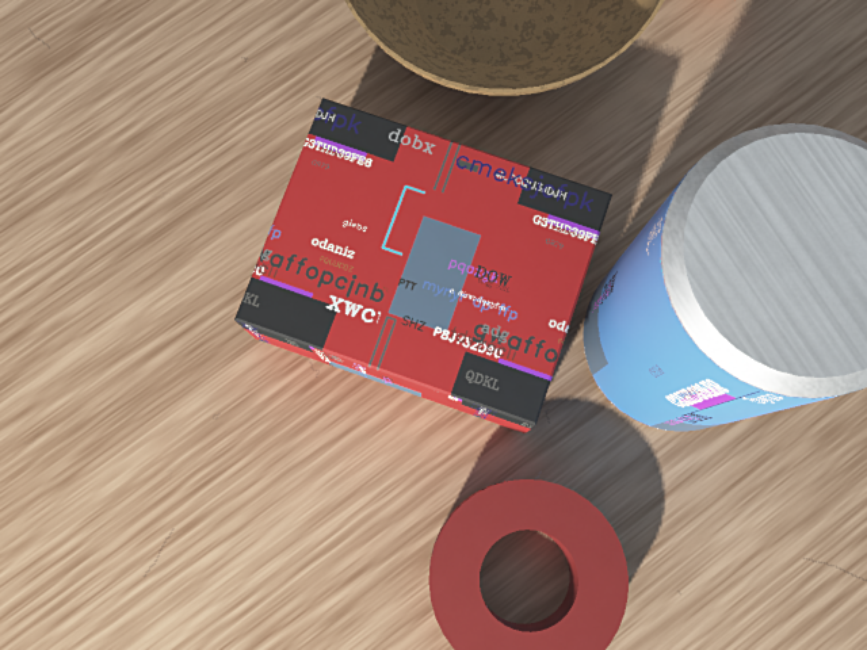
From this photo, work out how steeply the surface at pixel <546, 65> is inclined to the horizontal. Roughly 47 deg.
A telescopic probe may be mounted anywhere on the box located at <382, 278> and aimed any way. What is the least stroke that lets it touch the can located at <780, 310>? Roughly 0.7 centimeters.
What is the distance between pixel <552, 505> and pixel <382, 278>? Roughly 9.3 centimeters.
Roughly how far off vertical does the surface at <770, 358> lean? Roughly 90 deg.
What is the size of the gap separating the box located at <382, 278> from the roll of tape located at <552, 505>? Roughly 1.6 centimeters.
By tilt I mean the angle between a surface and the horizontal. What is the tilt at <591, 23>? Roughly 47 deg.
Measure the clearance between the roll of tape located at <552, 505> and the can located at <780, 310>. Roughly 3.4 centimeters.
